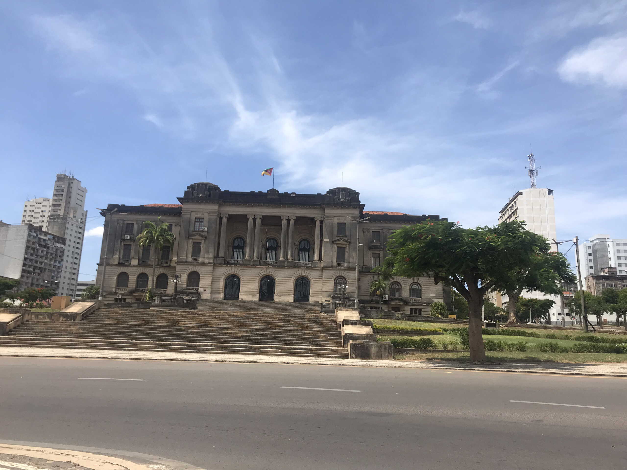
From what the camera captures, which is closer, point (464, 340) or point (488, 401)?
point (488, 401)

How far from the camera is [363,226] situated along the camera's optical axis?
61969mm

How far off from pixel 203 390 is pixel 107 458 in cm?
517

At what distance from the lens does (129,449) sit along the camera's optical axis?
254 inches

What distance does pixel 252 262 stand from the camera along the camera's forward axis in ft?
186

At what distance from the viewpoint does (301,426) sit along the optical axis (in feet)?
25.3

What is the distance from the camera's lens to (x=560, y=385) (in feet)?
43.5

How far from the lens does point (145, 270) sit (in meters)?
59.8

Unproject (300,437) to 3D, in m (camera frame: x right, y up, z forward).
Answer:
(-0.20, -3.16, 7.07)

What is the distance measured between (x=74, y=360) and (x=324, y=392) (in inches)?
489

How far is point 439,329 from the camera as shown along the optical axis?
36625mm

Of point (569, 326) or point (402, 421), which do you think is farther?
point (569, 326)

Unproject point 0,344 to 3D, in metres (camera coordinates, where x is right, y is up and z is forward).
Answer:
(-16.95, -5.92, 24.50)

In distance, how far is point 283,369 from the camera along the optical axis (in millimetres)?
16312

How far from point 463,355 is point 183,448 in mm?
18626

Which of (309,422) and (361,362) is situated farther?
(361,362)

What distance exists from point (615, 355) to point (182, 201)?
1918 inches

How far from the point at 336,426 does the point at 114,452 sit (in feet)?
11.5

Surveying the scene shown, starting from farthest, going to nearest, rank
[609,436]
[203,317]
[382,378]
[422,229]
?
[203,317]
[422,229]
[382,378]
[609,436]

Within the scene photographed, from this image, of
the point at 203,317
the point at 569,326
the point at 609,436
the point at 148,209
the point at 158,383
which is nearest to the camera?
the point at 609,436

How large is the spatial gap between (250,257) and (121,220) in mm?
19583

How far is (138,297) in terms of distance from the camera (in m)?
58.6

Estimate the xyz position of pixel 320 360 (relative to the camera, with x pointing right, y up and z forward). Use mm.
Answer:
(318, -5554, 19938)
